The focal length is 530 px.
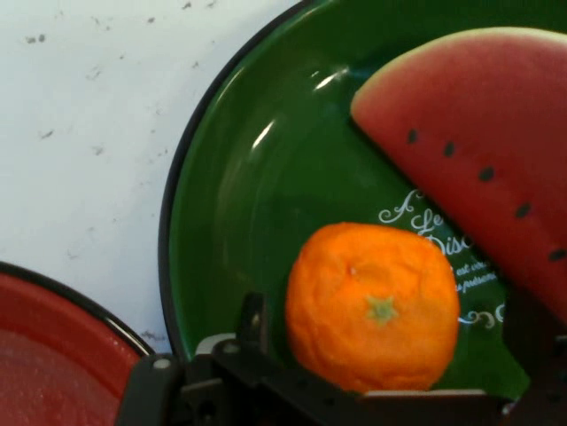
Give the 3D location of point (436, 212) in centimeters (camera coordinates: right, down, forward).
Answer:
(6.3, 0.0, 22.2)

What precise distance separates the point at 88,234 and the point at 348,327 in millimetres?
122

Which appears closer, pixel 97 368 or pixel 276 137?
pixel 97 368

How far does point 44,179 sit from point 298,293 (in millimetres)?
129

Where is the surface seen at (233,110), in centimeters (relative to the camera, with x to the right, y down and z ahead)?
(-2.1, -4.2, 21.9)

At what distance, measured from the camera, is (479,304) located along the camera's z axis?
8.38 inches

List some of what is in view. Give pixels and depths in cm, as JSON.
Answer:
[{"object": "empty red plate", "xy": [52, 364], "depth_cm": 20.0}, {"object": "watermelon slice", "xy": [478, 151], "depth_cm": 20.2}, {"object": "green plate", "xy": [239, 214], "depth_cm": 22.1}, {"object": "orange", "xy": [372, 302], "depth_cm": 16.9}]

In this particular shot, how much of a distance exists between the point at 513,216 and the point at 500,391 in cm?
6.6

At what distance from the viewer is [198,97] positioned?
0.241m

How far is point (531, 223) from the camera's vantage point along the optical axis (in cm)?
19.7

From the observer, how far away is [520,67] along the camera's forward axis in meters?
0.189

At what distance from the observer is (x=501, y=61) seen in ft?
0.629

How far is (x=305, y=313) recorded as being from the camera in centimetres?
17.3

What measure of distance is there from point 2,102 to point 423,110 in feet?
0.608

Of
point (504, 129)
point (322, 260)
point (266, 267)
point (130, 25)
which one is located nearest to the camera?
point (322, 260)

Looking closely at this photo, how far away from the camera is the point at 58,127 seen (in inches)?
9.46

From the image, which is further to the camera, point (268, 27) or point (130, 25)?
point (130, 25)

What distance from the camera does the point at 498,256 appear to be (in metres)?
0.209
